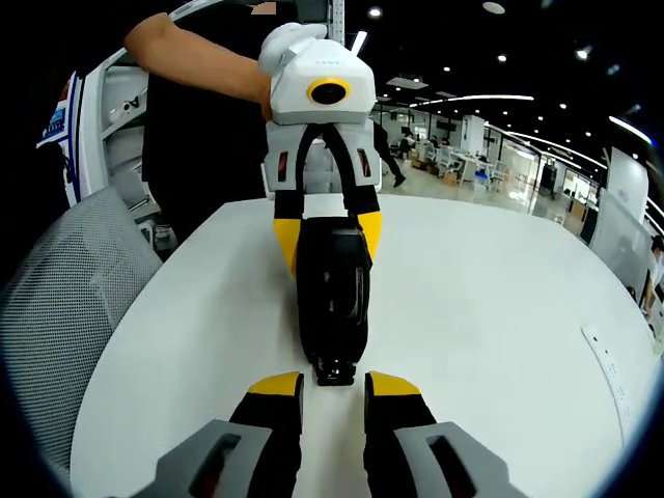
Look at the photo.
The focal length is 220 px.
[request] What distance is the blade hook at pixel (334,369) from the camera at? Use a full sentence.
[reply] The camera is separated from the blade hook at pixel (334,369) by 131 millimetres.
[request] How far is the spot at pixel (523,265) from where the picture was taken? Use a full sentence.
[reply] The spot at pixel (523,265) sits 254 millimetres from the camera.
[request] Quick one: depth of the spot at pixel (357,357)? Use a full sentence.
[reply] In this image, the depth of the spot at pixel (357,357) is roughly 137 millimetres.
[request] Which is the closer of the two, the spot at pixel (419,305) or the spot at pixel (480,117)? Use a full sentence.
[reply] Of the spot at pixel (419,305) and the spot at pixel (480,117), the camera is closer to the spot at pixel (419,305).
